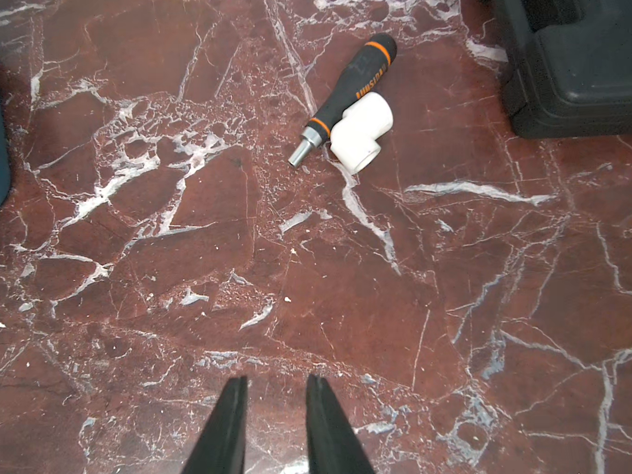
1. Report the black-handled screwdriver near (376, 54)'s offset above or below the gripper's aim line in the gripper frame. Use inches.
up: 3.2
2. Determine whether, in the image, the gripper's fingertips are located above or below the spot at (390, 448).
above
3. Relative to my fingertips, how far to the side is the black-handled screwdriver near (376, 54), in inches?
right: 3.8
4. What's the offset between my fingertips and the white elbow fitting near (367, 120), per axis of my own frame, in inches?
right: 3.2 / up: 1.3 / forward: 8.9
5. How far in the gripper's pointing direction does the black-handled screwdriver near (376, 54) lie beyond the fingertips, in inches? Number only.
10.6
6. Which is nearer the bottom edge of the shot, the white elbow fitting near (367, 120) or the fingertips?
the fingertips
